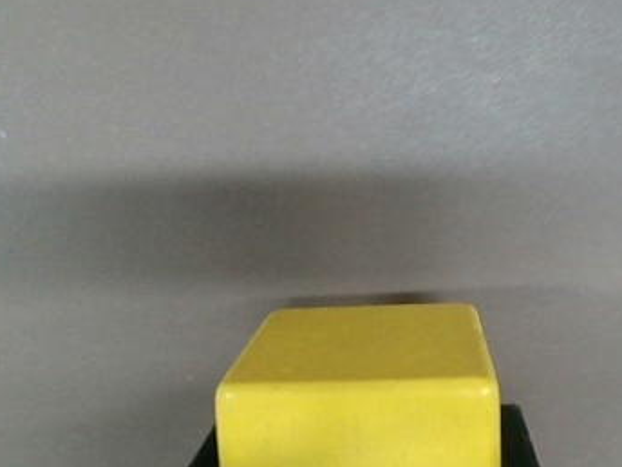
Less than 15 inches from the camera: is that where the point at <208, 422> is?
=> yes
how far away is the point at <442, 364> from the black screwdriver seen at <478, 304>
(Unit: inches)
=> not in this picture
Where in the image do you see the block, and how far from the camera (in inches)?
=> <357, 442>, 5.1 inches
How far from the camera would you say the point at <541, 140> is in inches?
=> 7.3 inches
